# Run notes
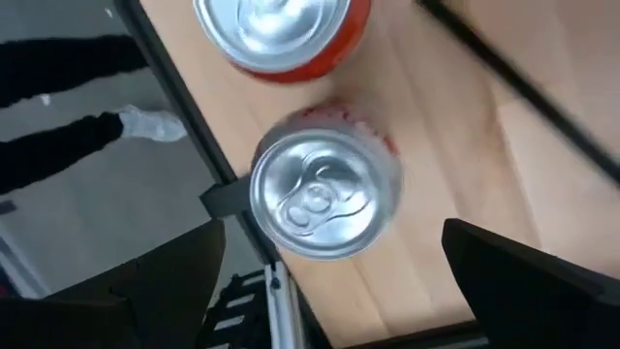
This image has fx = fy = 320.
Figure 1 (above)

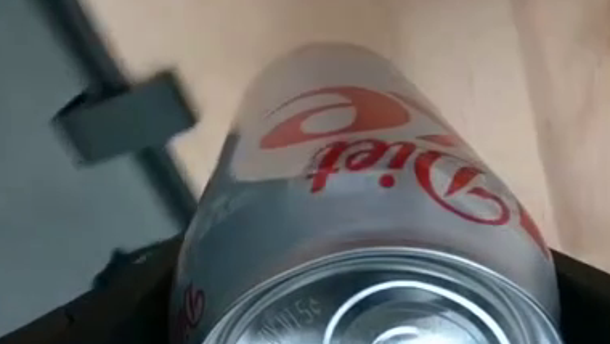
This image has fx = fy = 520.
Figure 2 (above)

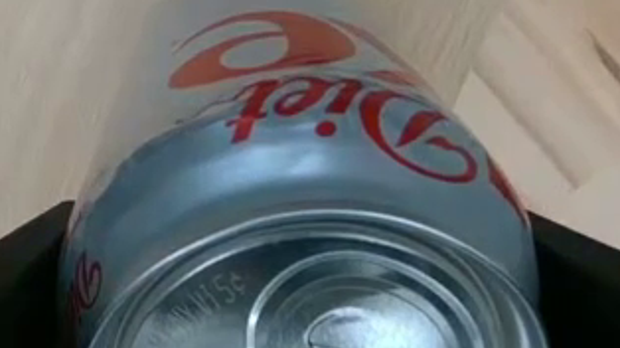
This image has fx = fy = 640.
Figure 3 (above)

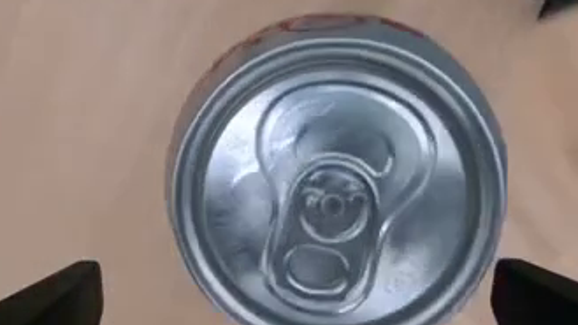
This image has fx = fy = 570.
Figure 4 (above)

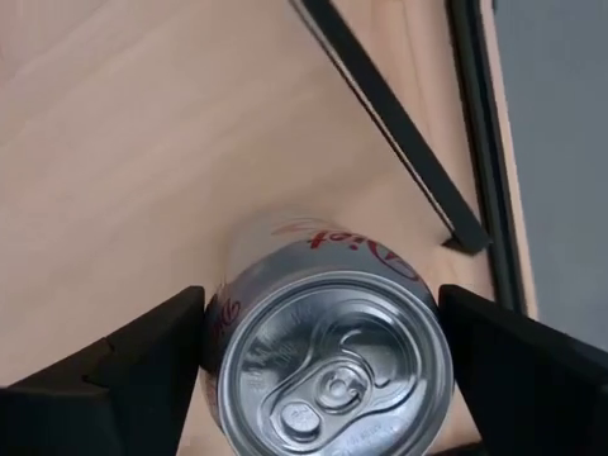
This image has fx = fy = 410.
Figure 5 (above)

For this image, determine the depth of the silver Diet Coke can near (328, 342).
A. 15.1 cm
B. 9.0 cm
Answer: B
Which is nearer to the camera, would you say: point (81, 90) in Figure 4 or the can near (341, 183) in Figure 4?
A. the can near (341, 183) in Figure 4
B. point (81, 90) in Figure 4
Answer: A
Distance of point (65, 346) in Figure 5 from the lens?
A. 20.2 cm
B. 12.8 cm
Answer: A
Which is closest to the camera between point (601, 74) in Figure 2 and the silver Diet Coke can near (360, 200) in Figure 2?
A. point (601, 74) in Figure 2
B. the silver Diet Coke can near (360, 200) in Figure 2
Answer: B
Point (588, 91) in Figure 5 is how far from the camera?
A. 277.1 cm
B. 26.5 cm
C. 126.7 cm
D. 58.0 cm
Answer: C
